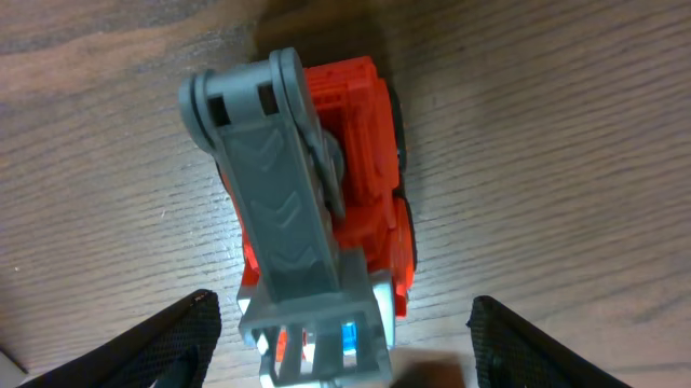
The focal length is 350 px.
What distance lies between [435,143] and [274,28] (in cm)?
7.5

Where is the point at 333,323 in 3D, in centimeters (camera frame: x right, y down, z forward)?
(-0.2, 3.3, 8.7)

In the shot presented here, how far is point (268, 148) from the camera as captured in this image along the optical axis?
7.6cm

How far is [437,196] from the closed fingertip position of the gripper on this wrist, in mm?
77

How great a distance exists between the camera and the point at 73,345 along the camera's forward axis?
0.627ft

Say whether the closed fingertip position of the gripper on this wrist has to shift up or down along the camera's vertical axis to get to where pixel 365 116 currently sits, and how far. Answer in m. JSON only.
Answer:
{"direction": "up", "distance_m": 0.056}

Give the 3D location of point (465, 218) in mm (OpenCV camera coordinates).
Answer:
(55, 12, 155)

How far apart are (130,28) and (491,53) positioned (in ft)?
0.426

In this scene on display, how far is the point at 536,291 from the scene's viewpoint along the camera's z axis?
173mm

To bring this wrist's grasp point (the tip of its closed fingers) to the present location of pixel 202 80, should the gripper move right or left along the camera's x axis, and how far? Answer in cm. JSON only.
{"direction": "left", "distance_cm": 2.9}

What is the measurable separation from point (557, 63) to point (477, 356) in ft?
0.350

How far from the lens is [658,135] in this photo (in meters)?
0.139

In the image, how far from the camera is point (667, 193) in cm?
14.9

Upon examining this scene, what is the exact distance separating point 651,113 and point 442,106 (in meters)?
0.082

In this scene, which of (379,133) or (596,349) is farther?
(596,349)

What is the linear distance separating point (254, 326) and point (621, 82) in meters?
0.153

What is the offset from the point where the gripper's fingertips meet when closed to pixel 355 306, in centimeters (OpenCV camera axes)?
(0.3, -0.8, -1.2)

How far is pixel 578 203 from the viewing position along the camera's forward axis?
0.152m

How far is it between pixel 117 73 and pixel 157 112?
0.019 metres

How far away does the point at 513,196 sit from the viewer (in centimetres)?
15.1

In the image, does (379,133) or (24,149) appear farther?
(24,149)

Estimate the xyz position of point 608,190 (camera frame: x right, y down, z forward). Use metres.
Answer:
(0.114, -0.001, 0.149)

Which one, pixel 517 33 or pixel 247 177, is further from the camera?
pixel 517 33

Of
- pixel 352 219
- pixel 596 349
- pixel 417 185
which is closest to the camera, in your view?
pixel 352 219

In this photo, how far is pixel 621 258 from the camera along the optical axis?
16.4 centimetres

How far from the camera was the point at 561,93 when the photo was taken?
0.433 ft

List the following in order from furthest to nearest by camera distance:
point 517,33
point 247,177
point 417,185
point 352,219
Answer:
point 417,185 → point 517,33 → point 352,219 → point 247,177
